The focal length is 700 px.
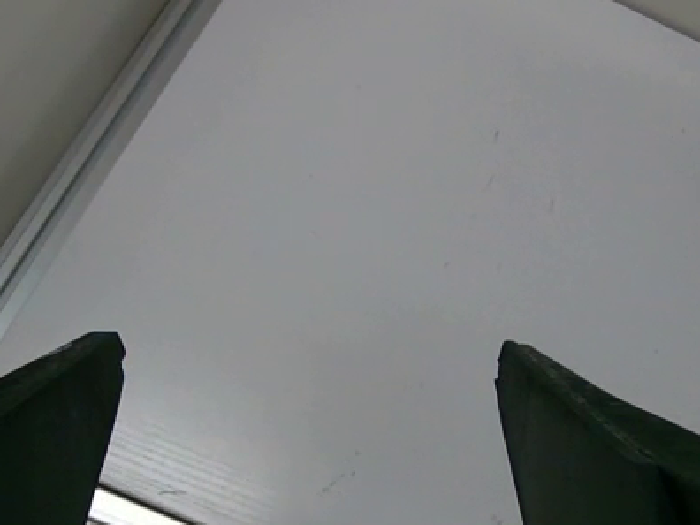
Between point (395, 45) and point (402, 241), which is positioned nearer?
point (402, 241)

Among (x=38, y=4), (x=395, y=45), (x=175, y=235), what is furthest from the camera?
(x=395, y=45)

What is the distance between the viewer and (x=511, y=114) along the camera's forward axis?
0.70 m

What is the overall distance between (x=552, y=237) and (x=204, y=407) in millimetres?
350

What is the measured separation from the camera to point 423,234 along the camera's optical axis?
2.008ft

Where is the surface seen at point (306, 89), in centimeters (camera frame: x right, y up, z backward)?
(-4.1, 16.1, -64.8)

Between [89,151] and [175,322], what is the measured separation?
0.17 meters

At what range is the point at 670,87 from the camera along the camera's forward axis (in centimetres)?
77.0

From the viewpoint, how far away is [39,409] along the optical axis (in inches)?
4.25

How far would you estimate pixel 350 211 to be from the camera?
0.60m

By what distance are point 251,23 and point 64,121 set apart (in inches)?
7.98

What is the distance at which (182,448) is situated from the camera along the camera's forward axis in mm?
488

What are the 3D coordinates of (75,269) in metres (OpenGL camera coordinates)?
(-0.209, -0.005, -0.522)

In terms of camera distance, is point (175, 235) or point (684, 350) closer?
point (175, 235)

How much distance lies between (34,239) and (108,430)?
0.45 metres

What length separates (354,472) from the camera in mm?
510

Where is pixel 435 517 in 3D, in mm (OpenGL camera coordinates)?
(63, -189, -511)

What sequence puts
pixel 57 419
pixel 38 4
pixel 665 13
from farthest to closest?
pixel 665 13
pixel 38 4
pixel 57 419

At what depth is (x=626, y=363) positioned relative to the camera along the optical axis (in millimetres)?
607

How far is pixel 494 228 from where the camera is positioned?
633 mm

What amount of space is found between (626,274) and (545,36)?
28.1cm

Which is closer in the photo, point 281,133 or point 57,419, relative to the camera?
point 57,419

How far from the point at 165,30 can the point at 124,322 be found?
0.985ft
